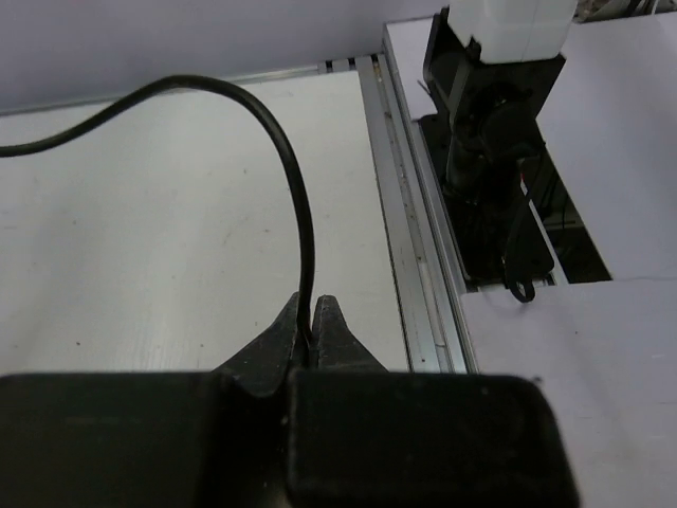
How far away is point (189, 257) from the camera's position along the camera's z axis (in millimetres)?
368

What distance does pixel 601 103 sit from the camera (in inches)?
17.04

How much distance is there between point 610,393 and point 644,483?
2.07 inches

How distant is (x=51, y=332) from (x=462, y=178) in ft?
1.19

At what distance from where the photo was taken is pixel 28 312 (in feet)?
1.15

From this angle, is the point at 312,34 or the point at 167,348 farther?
the point at 312,34

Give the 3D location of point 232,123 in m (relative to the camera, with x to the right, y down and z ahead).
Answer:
(-0.111, -0.152, 0.467)

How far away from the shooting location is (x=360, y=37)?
54.3 centimetres

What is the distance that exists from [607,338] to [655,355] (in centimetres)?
3.0

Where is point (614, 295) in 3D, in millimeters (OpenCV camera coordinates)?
(216, 29, 313)

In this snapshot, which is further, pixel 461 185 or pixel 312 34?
pixel 312 34

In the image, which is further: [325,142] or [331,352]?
[325,142]

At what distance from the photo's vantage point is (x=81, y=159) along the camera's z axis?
0.46 m

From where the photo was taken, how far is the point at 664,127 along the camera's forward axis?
40.6 centimetres

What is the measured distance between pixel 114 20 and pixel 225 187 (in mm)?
282

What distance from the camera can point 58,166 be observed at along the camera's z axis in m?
0.45

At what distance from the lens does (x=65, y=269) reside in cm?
37.3

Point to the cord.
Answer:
(288, 148)
